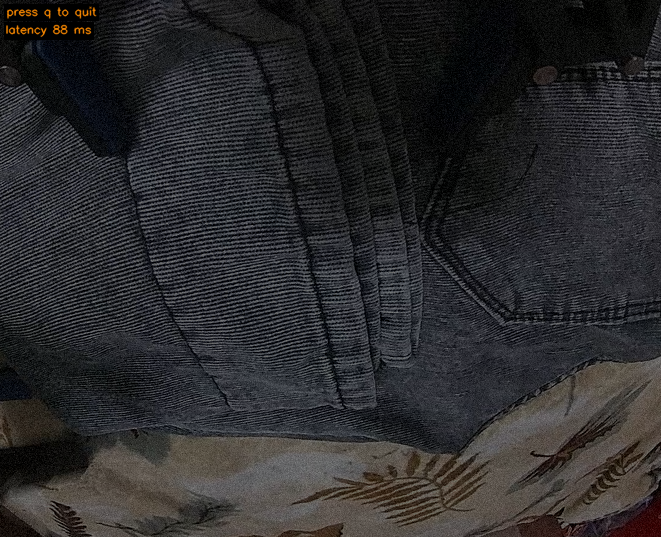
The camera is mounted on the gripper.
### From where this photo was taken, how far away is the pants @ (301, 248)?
The pants @ (301, 248) sit about 10.7 centimeters away.

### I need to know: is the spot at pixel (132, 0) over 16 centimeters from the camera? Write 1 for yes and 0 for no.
0

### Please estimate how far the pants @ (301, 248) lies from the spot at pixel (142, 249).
I get 5.1 centimeters.

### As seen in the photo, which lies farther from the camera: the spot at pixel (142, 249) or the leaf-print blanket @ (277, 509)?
The leaf-print blanket @ (277, 509) sits farther back.

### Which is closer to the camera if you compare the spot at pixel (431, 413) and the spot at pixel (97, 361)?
It's the spot at pixel (97, 361).

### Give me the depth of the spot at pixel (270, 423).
It's 15.6 centimeters away.

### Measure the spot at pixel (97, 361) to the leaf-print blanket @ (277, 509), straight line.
Straight line: 19.8 centimeters.

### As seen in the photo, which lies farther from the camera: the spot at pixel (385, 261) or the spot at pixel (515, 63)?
The spot at pixel (385, 261).

